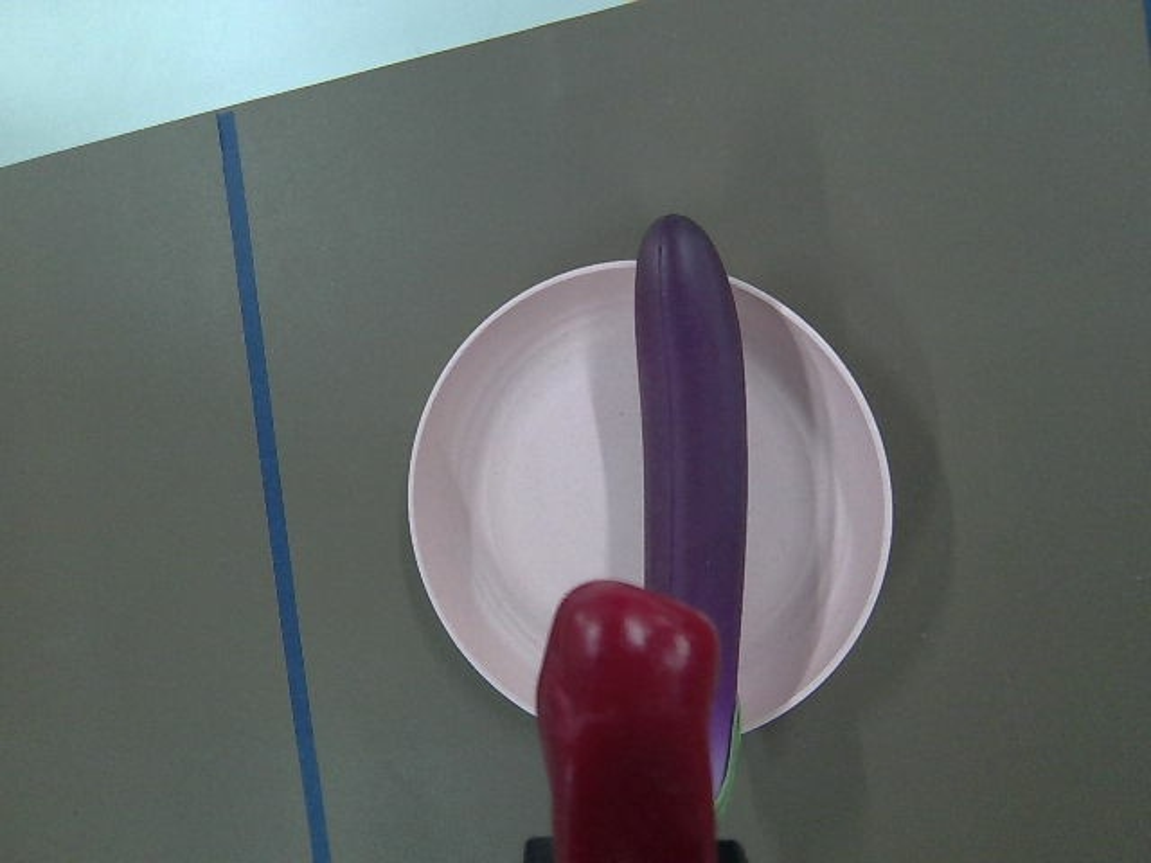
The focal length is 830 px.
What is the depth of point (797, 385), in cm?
33.9
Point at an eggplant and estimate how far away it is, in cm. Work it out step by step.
Location: (689, 346)
Opposite edges: (645, 507), (747, 503)
Size in the image = √((747 - 645)² + (507 - 503)²) = 102 px
Real size ≈ 3.8 cm
Depth = focal length · real size / size in the image = 830 · 3.8 / 102 = 30.9 cm
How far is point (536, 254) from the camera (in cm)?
37.6
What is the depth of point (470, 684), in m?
0.395
